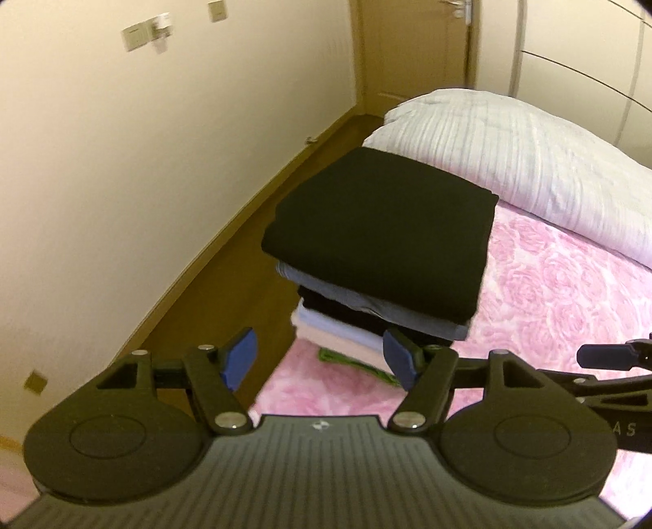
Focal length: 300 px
Along the camera's viewing axis, how much farther is the spot at pixel 225,114 than the spot at pixel 574,288 (centimeters)? Number only.
62.1
Work out how far the spot at pixel 146,313 is from the camera's viewpoint. Give it in centimeters. Number only.
114.8
From this vantage point, how far off is the spot at pixel 430,182 (centimeters)? Number only.
38.8
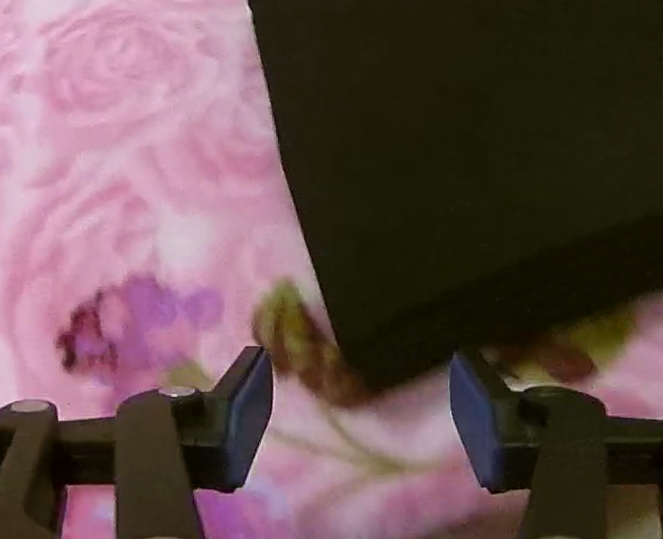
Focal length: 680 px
Along the camera's viewing axis, how much farther is the spot at pixel 483,332 than the spot at pixel 562,453 (centimeters)? Number only.
14.5
Work out how far the spot at pixel 507,516 is from the camera's viewpoint. Give it in centimeters. Number only.
22.2
From this vantage point, how far off is the spot at pixel 222,319 (centimeters)? Number only.
24.8
